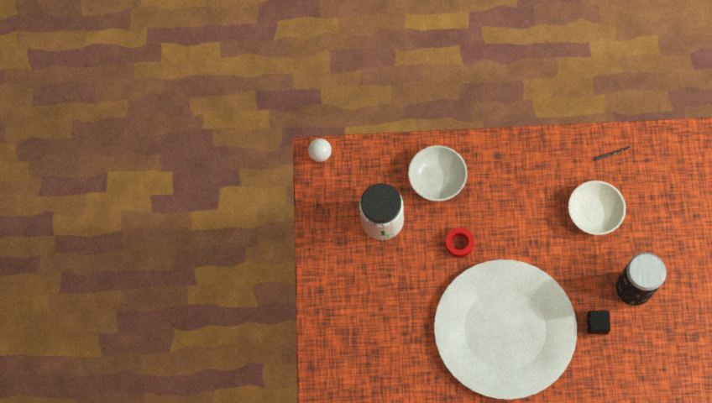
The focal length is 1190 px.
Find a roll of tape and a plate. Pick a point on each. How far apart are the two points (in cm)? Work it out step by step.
Roll of tape: pixel (464, 234), depth ≈ 214.7 cm
Plate: pixel (505, 329), depth ≈ 210.3 cm
Difference across the image ≈ 18.0 cm
Depth difference = 214.7 − 210.3 = 4.4 cm
Straight-line distance = √(difference across the image² + depth difference²) = √(18.0² + 4.4²) = 18.5 cm
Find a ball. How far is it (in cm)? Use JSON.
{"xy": [319, 149], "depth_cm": 218.3}
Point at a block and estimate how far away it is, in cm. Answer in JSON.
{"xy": [598, 322], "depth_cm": 206.8}
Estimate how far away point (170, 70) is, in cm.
325.6
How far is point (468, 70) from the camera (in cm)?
321.8
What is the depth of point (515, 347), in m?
2.092
